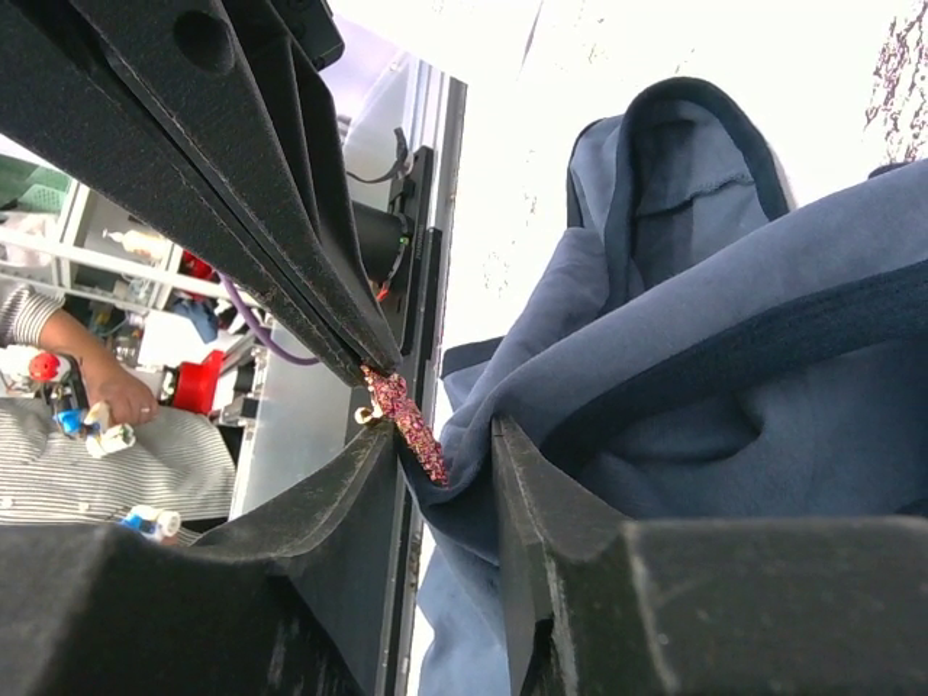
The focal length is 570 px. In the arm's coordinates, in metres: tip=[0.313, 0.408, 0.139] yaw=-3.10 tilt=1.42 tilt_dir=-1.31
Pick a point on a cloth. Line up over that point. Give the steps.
Cloth: at (685, 242)
Where the gripper would land: (444, 426)
Error right in the image: about 0.009 m
Error up in the image: about 0.101 m
Image right, in the arm's axes = (cos(yaw), sin(yaw)) = (cos(-3.10), sin(-3.10)) = (-0.999, -0.042)
Image up, in the arm's axes = (-sin(yaw), cos(yaw)) = (0.042, -0.999)
Move = error right * image right + error up * image up = 0.009 * (-0.999, -0.042) + 0.101 * (0.042, -0.999) = (-0.005, -0.101) m
New position = tip + move = (0.313, 0.408) + (-0.005, -0.101) = (0.308, 0.307) m
Length of the move = sqrt((-0.005)^2 + (-0.101)^2) = 0.101 m
Already lined up (within 0.02 m)? 0.101 >= 0.02, so no
